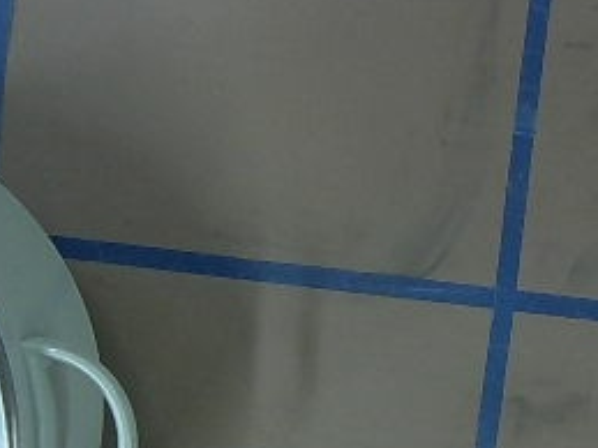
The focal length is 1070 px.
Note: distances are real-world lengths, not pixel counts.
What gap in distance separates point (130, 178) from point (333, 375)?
129 millimetres

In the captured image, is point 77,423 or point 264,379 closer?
point 77,423

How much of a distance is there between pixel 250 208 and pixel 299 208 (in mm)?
22

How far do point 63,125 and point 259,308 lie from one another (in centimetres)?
12.1

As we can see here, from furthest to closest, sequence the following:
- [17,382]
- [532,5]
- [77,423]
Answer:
[532,5] → [77,423] → [17,382]

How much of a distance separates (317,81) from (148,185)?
90 mm

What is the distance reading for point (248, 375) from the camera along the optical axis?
49.3 cm

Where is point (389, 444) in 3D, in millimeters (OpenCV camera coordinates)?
(42, 102, 488)

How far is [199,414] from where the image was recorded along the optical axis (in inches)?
19.45

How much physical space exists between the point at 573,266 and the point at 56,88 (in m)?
0.250

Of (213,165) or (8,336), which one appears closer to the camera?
(8,336)

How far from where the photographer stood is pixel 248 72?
496 millimetres

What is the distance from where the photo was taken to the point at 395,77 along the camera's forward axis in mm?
492

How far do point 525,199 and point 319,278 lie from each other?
101 millimetres

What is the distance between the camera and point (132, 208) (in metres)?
0.498

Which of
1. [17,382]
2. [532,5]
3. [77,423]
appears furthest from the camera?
[532,5]

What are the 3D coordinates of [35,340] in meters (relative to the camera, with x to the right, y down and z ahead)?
(-0.091, 0.041, 0.378)

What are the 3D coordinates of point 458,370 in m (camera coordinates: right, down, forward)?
(0.074, 0.068, 0.487)

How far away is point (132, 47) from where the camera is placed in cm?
50.0

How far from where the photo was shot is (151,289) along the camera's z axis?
496mm

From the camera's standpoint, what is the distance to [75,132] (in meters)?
0.500

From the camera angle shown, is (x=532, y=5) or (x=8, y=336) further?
(x=532, y=5)

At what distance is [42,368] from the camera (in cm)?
38.1
